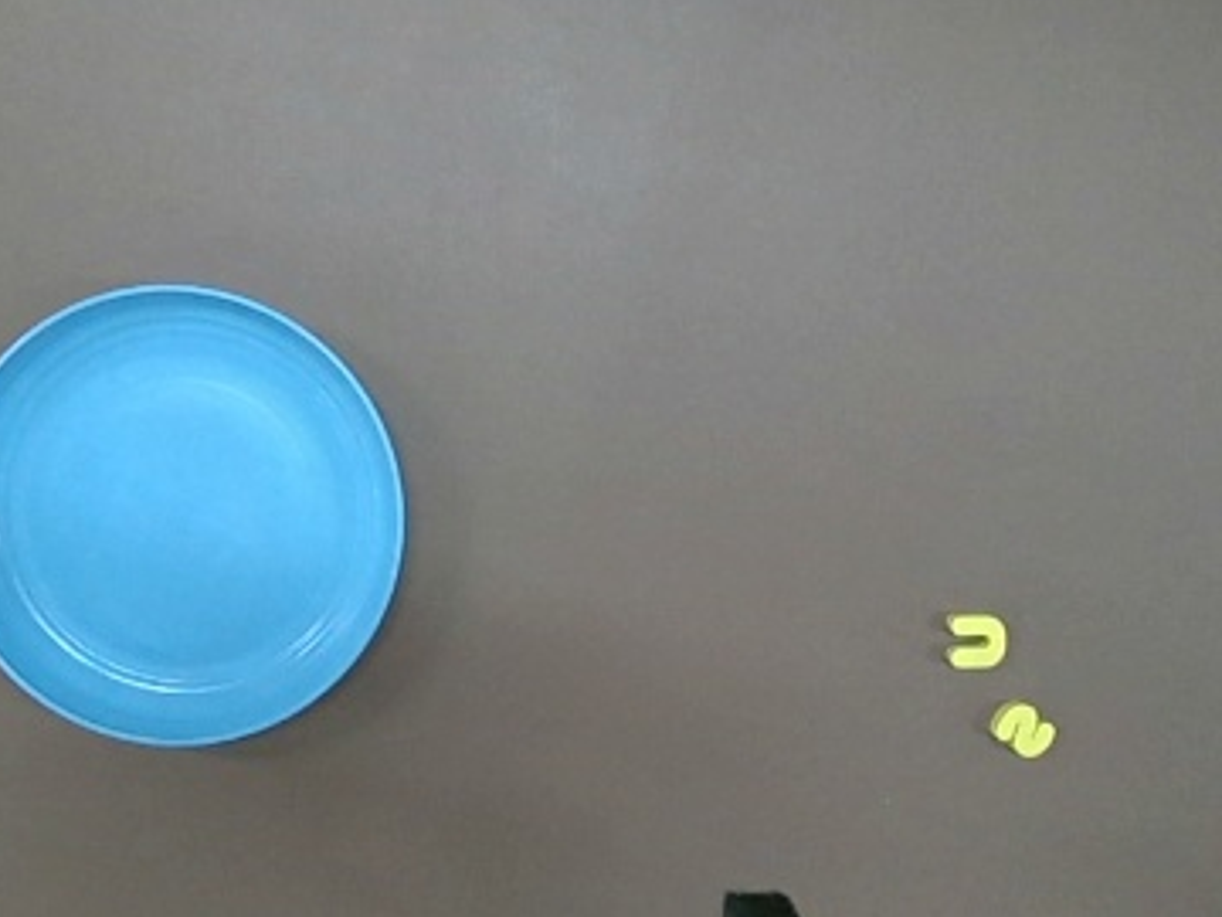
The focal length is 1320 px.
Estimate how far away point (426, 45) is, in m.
0.565
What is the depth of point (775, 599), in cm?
58.2
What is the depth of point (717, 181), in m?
0.567
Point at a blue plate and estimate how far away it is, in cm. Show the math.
Pixel: (174, 483)
Opposite edges: (173, 290), (173, 745)
Size in pixels = 745 - 290 = 455 px
Real size ≈ 19.7 cm
Depth = focal length × real size / size in pixels = 1320 × 19.7 / 455 = 57.2 cm
